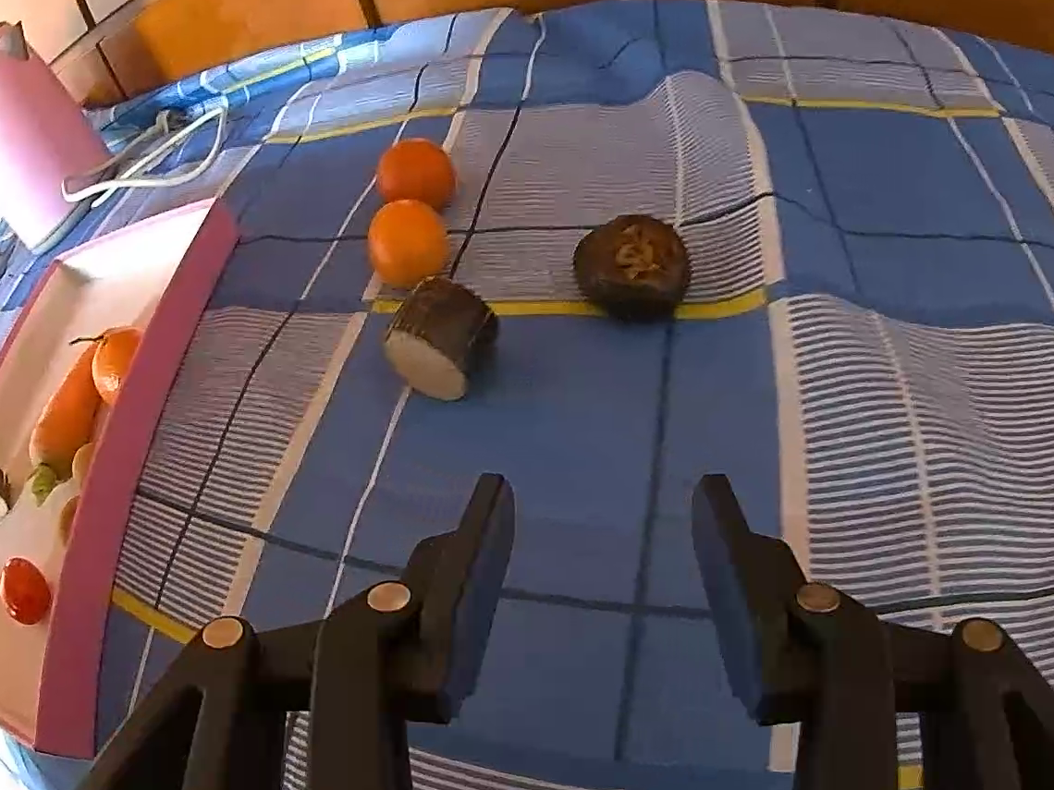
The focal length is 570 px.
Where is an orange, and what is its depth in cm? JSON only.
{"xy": [406, 237], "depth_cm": 22.0}
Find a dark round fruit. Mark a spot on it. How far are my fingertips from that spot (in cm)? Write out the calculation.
Where the fingertips would meet: pixel (606, 493), depth ≈ 12.9 cm
Dark round fruit: pixel (631, 265), depth ≈ 19.8 cm
Forward = object depth - fingertip depth = 19.8 - 12.9 = 6.9 cm
Right of the fingertips ≈ 0.9 cm
Down from the fingertips ≈ -6.1 cm
Distance = √(forward² + right² + down²) = √(6.9² + 0.9² + (-6.1)²) = 9.3 cm
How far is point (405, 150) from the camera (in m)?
0.253
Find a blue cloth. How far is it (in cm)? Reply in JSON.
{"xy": [986, 348], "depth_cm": 17.7}
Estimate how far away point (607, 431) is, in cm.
18.0
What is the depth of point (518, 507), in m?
0.165
